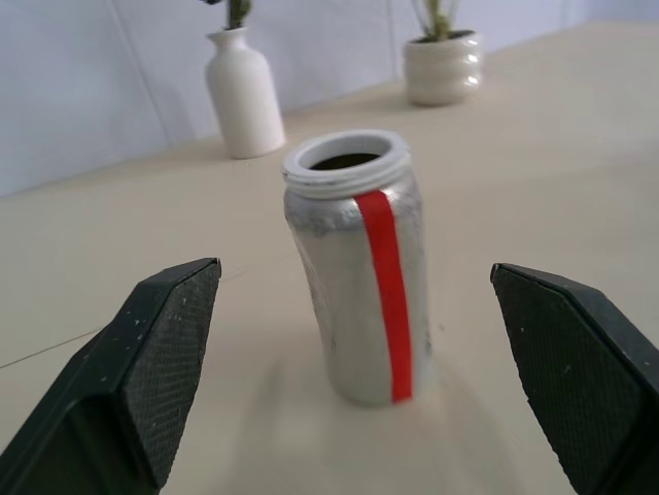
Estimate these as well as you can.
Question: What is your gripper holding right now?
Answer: Nothing; it is open

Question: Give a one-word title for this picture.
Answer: Tabletop

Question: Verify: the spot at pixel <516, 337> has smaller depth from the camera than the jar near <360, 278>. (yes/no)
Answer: Yes.

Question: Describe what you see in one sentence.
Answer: A silver can-shaped container with a white rim and a vertical red stripe stands on a pale surface between two dark gripper fingers, with a white vase and a white plant pot behind it.

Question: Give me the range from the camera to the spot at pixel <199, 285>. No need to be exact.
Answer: The spot at pixel <199, 285> sits about 9 centimetres away.

